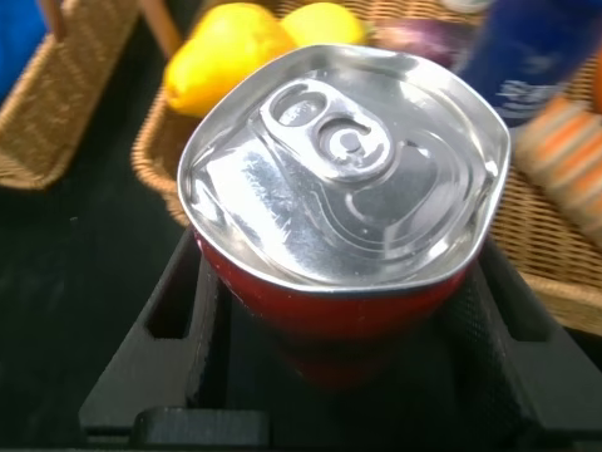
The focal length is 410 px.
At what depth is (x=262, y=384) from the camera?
0.842 feet

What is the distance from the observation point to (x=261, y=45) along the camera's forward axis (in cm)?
23.2

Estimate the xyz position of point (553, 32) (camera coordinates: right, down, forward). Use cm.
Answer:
(9.1, -7.0, 14.5)

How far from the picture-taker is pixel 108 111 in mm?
332

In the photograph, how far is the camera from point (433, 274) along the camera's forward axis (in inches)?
3.11

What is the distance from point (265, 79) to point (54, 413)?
265 mm

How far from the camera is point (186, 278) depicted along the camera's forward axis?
10.5 cm

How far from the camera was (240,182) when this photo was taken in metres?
0.087

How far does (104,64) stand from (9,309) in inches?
7.95

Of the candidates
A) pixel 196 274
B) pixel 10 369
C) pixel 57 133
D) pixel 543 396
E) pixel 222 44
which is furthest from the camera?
pixel 57 133

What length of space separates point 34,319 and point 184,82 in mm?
192

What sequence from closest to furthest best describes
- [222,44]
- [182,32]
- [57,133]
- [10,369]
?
[222,44] → [10,369] → [57,133] → [182,32]

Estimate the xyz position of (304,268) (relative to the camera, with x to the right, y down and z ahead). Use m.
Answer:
(0.001, 0.008, 0.078)

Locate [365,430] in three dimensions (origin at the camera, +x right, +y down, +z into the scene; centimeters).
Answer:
(3.9, 12.4, 24.5)

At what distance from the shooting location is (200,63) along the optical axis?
0.229 meters

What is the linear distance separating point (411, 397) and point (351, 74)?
0.706ft

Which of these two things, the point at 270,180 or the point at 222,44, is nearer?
the point at 270,180

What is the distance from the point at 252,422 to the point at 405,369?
8.29 inches

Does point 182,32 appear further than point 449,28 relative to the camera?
Yes

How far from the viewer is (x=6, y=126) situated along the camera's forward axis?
252 mm

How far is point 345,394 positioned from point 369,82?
20.8cm

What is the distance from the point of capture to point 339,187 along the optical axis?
0.275 ft

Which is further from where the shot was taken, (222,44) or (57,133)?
(57,133)
